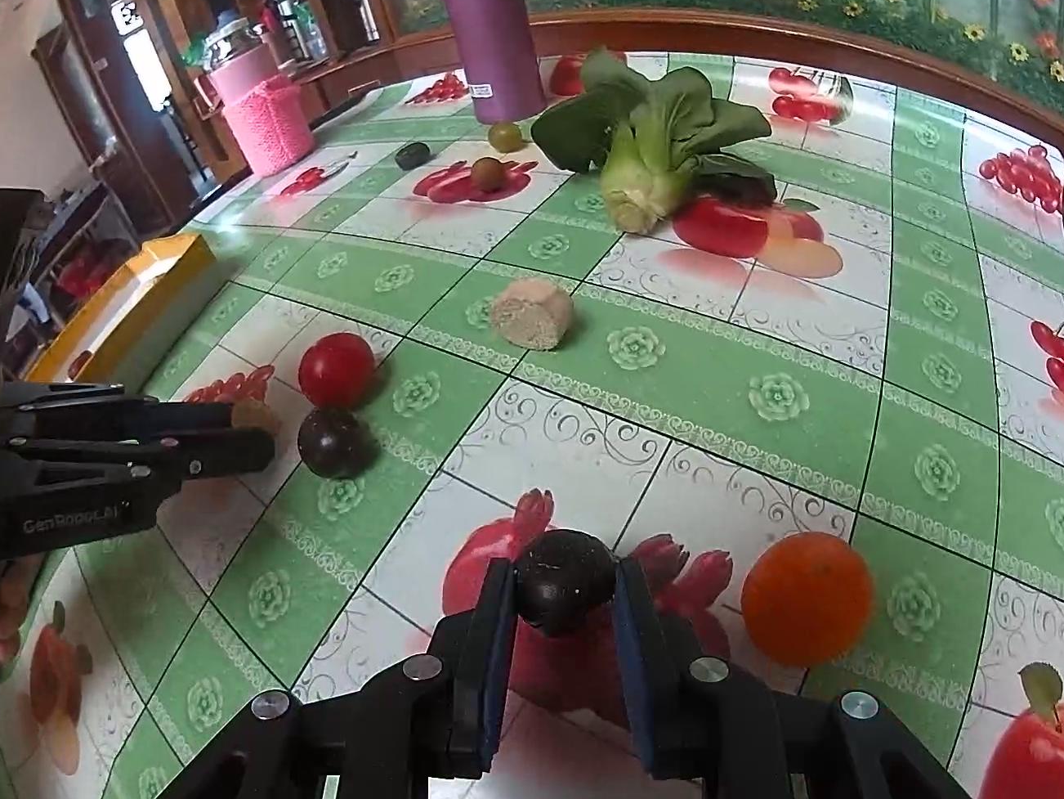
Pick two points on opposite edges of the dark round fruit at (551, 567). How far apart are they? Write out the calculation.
Actual span ≈ 2.2 cm
Edges: (529, 543), (591, 612)
Span in the image = √((591 - 529)² + (612 - 543)²) = 93 px
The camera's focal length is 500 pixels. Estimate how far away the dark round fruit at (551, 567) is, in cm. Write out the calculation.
Distance from the camera = focal length × actual span / span in the image = 500 × 2.2 / 93 = 11.8 cm
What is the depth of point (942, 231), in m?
0.21
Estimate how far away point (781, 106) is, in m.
0.30
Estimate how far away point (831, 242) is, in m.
0.21
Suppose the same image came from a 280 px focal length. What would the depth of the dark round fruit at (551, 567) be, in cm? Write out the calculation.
Distance from the camera = focal length × actual span / span in the image = 280 × 2.2 / 93 = 6.6 cm
